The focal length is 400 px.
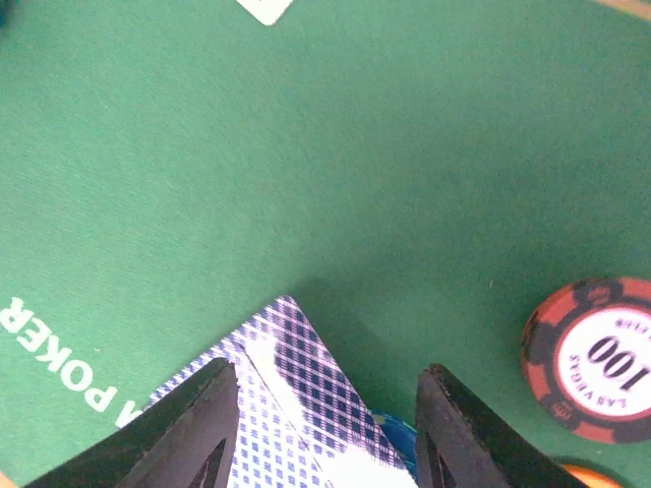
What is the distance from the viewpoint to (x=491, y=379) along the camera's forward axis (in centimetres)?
11.0

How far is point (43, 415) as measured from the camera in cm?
13.2

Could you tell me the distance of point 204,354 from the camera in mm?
120

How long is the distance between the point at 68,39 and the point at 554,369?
16.4cm

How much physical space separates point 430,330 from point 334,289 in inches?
1.16

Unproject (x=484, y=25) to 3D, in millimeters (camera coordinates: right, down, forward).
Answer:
(41, -57, 103)

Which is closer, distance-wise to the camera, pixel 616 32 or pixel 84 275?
pixel 616 32

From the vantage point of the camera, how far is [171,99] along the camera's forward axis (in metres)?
0.117

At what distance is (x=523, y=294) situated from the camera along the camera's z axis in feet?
0.350

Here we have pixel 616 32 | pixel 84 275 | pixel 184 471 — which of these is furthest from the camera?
pixel 84 275

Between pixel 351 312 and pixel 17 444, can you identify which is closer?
pixel 351 312

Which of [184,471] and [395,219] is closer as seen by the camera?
[184,471]

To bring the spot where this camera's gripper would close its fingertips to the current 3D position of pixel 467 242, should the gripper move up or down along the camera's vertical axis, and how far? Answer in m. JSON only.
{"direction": "up", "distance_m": 0.034}

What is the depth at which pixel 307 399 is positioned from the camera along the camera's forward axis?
107 millimetres

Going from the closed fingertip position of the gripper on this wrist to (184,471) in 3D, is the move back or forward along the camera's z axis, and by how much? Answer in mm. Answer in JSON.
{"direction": "back", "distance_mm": 28}

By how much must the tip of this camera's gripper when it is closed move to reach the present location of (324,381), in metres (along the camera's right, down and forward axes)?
(-0.001, 0.003, 0.011)

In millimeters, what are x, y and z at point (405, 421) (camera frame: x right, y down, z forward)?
(23, 51, 114)

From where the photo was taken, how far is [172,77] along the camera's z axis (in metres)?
0.116

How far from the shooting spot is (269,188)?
0.115 metres

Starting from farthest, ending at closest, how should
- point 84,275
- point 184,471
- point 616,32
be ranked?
point 84,275 → point 616,32 → point 184,471

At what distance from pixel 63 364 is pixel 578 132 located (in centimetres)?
16.8

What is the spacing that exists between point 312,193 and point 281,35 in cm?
4.5

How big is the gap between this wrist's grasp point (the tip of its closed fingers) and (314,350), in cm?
1.3

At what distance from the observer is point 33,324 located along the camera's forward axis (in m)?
0.130

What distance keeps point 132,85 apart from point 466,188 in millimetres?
101

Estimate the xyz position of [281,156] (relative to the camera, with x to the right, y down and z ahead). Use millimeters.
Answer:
(-13, -25, 113)

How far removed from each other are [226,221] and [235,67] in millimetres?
44
